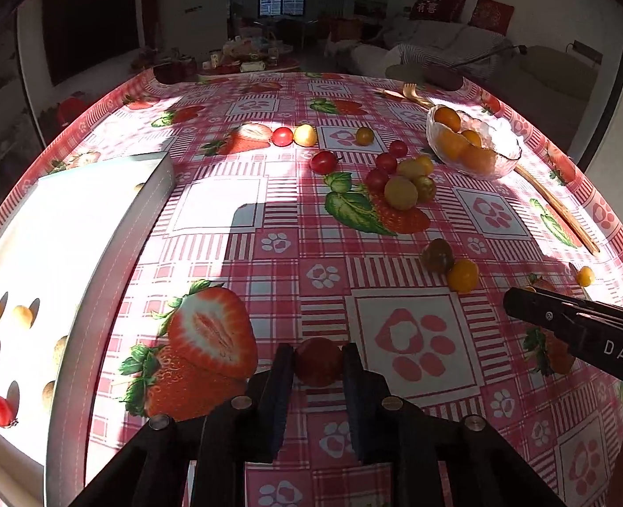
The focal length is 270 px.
more distant of the surface at <473, 328> / the surface at <418, 445> = the surface at <473, 328>
sensor-to-surface at <331, 355> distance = 10.9 cm
range to the surface at <225, 353> = 12.7 cm
depth to the surface at <286, 117> = 32.9 cm
true distance the surface at <473, 328> to the surface at <317, 180> = 16.7 cm
